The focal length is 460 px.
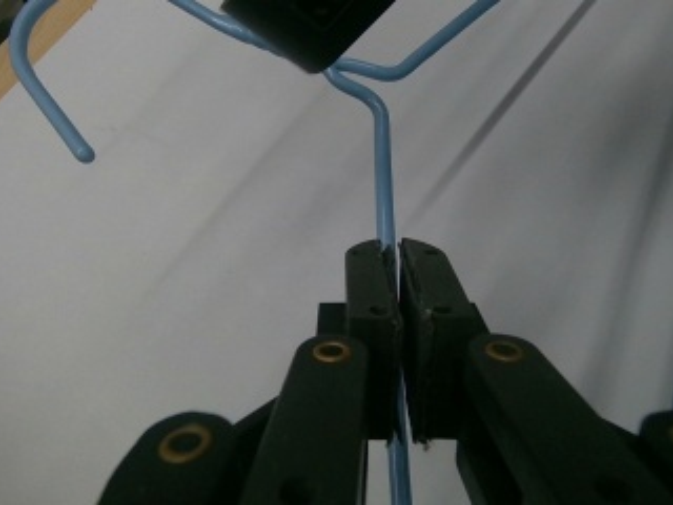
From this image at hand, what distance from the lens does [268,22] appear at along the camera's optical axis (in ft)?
0.29

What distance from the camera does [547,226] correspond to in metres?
0.16

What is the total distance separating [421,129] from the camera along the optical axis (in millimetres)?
185

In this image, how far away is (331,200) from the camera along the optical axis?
7.29 inches

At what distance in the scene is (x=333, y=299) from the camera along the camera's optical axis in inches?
6.66

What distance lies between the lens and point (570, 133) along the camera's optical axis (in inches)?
6.52

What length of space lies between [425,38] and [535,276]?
0.385 feet

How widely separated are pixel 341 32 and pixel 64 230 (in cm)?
19.2

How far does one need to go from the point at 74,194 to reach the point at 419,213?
174 millimetres

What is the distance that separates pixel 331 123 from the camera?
0.654ft

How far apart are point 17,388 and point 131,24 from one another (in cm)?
20.7

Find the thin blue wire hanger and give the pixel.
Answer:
(383,177)

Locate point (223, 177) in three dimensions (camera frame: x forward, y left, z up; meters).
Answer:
(0.206, 0.051, 0.034)

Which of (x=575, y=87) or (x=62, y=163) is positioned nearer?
(x=575, y=87)

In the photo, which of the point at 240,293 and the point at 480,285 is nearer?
the point at 480,285

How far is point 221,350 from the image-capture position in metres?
0.17

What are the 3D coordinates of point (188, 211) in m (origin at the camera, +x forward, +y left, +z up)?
(0.205, 0.066, 0.018)

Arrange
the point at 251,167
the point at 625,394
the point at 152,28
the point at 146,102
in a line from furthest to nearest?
the point at 152,28 > the point at 146,102 > the point at 251,167 > the point at 625,394
